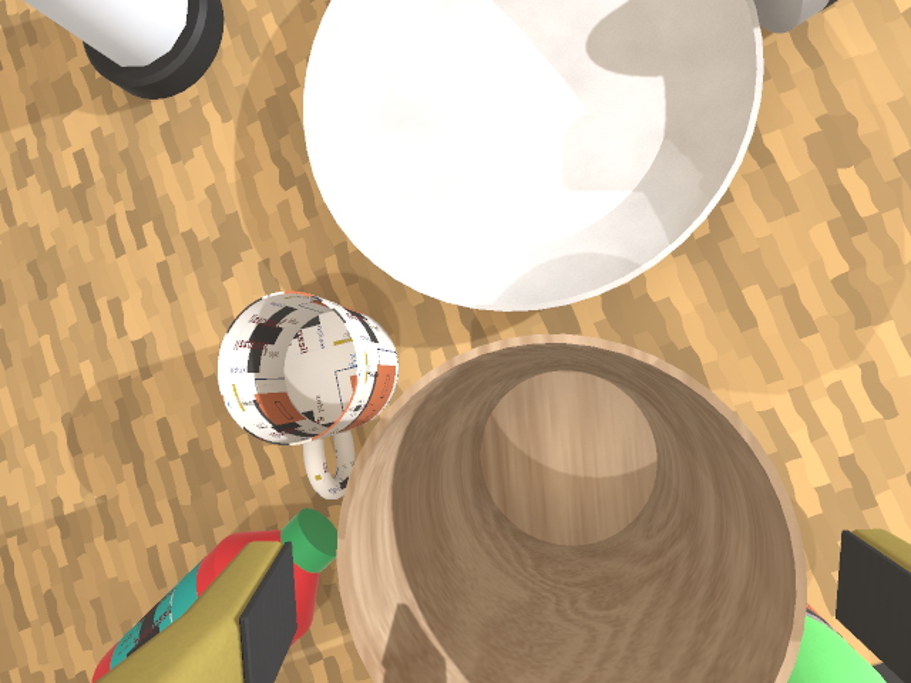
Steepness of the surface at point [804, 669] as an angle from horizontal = 60°
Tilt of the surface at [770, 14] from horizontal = 90°
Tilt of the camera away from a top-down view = 12°
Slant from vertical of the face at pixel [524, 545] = 3°
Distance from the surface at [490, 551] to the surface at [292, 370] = 157 mm
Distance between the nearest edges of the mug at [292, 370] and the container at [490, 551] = 49 mm
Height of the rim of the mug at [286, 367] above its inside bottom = 60 mm
